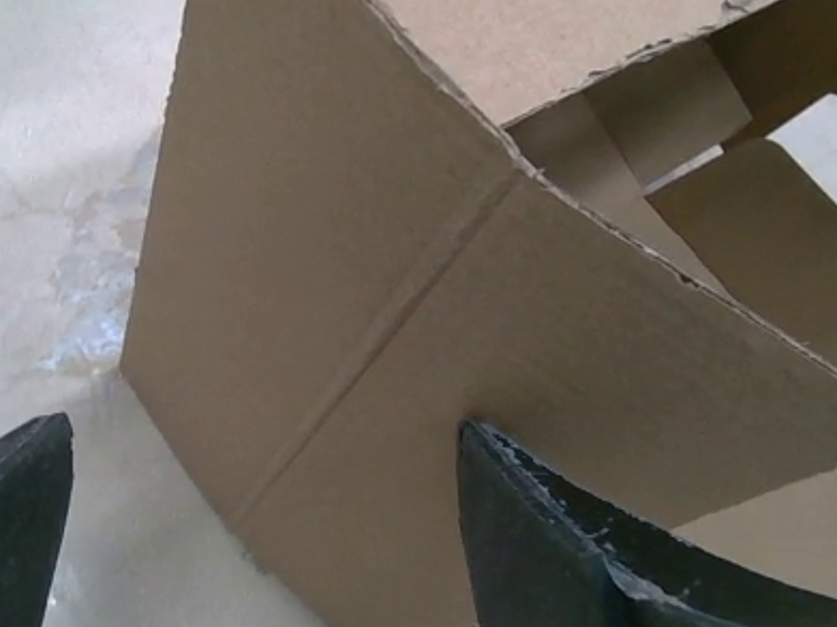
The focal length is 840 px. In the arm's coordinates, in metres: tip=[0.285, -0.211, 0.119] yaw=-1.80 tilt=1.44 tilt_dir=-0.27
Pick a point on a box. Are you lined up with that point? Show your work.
Box: pixel (493, 7)
Spot straight below the gripper: (150, 594)
Gap right in the image: about 0.011 m
Gap up in the image: about 0.036 m
Image right, in the arm's axes = (cos(yaw), sin(yaw)) = (cos(-1.80), sin(-1.80)) = (-0.227, -0.974)
Image up, in the arm's axes = (-sin(yaw), cos(yaw)) = (0.974, -0.227)
Move = gap right * image right + gap up * image up = 0.011 * (-0.227, -0.974) + 0.036 * (0.974, -0.227) = (0.033, -0.019) m
Target = tip + move = (0.285, -0.211) + (0.033, -0.019) = (0.318, -0.230) m
Distance to move = sqrt(0.033^2 + (-0.019)^2) = 0.038 m
Lined up (within 0.02 m)? 0.038 >= 0.02, so no
